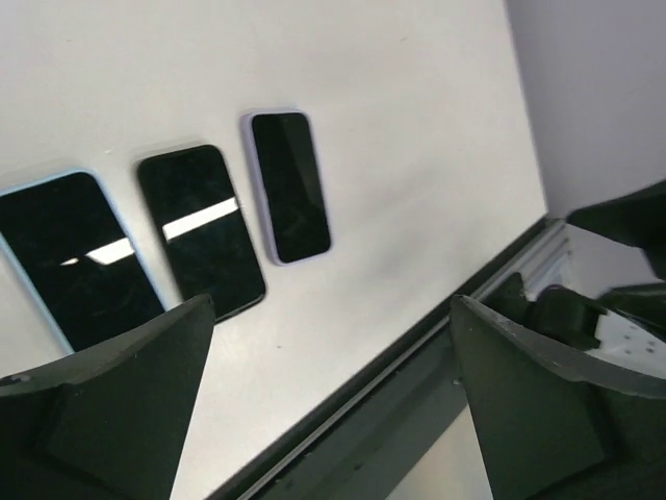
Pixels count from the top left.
The distance from the camera to the phone at (x=185, y=184) is 34 cm.
The physical length of the phone at (x=185, y=184) comes to roughly 15 cm.
Edge to edge, the phone at (x=185, y=184) spans 7 cm.
